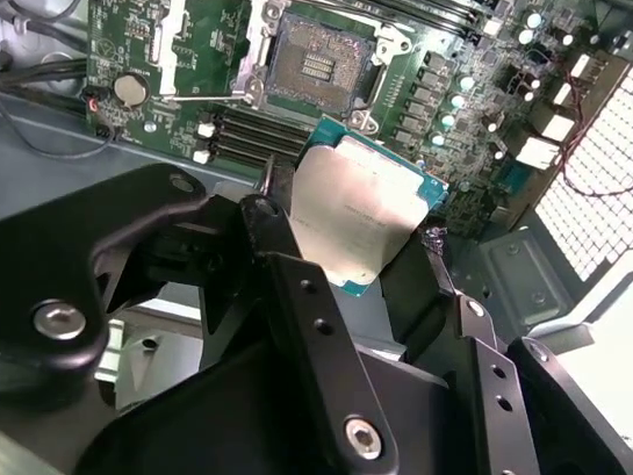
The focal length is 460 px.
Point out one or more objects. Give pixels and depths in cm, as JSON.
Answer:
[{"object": "cpu cover", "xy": [217, 45], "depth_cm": 28.7}]

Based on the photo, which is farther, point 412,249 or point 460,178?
point 460,178

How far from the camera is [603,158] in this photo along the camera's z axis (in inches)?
10.08

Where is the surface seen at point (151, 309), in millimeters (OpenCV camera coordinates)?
(-77, 34, 214)

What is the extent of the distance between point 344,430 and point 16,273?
5.1 cm

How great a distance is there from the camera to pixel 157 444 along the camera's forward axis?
0.057m

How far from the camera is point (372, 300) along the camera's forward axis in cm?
27.5

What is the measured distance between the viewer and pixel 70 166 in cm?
28.8

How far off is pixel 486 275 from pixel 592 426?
0.675ft

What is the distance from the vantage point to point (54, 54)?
30.9 centimetres

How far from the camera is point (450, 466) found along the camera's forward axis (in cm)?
7.1

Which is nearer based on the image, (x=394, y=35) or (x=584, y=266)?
(x=584, y=266)

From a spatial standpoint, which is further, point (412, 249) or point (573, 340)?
point (573, 340)

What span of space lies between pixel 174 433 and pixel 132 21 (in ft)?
0.941

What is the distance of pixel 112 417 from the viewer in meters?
0.063

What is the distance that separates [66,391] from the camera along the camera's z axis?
0.198 ft

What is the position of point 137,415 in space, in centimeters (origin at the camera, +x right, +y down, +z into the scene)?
(-2.4, 2.4, 6.1)

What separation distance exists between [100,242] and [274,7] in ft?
0.769
